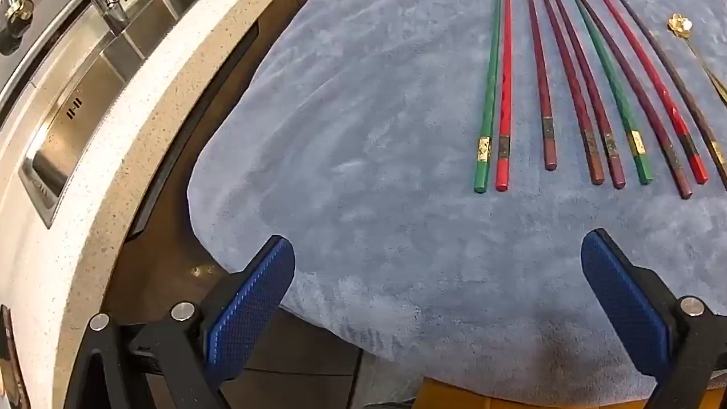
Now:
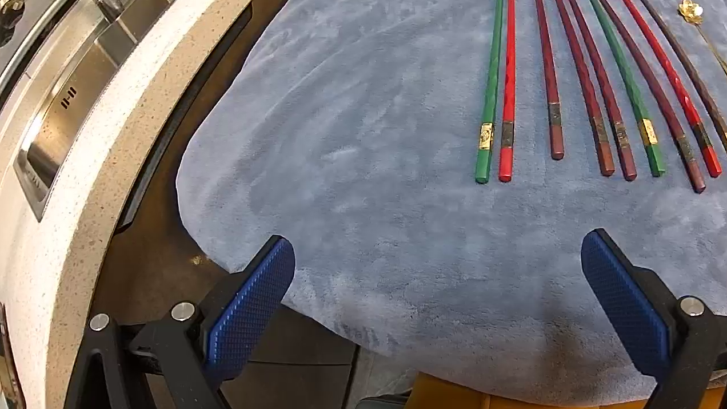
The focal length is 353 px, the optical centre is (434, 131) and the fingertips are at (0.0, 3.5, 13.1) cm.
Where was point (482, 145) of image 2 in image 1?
[480, 158]
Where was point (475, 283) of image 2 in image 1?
[475, 285]
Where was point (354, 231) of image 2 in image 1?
[362, 238]
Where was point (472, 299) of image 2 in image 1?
[472, 300]
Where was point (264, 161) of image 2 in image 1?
[274, 173]
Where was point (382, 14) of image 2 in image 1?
[385, 33]
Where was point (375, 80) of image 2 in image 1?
[379, 97]
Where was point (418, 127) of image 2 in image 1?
[420, 141]
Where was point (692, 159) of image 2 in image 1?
[679, 167]
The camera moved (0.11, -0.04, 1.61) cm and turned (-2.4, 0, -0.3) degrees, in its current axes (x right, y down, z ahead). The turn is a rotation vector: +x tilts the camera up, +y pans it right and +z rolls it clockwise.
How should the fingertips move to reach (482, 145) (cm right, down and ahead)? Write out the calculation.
Same point in image 1: (480, 158)
Lens distortion: small
With the camera's turn undone = (480, 158) rotated by (2.4, 0, 0.3) degrees = (480, 143)
Shift in x = 480 - 482 = -2 px, too small to triangulate
Depth ≈ 21.4 cm
Right of the camera = (x - centre x) * depth / focal length = (482 - 434) * 21.4 / 353 = 2.9 cm
Down from the camera = (y - centre y) * depth / focal length = (145 - 131) * 21.4 / 353 = 0.8 cm
From the fingertips = (right, down, depth) - fingertips = (2.9, 0.8, 21.4) - (0.0, 3.5, 13.1) = (2.9, -2.7, 8.3) cm
Between the fingers? no
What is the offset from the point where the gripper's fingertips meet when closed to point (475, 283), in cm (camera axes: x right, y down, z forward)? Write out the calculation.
Same point in image 1: (475, 285)
Lens distortion: too large to triangulate
Depth ≈ 17.2 cm
Right of the camera ≈ 2.1 cm
Down from the camera ≈ 8.0 cm
From the fingertips = (right, down, depth) - fingertips = (2.1, 8.0, 17.2) - (0.0, 3.5, 13.1) = (2.1, 4.5, 4.1) cm
Between the fingers? no
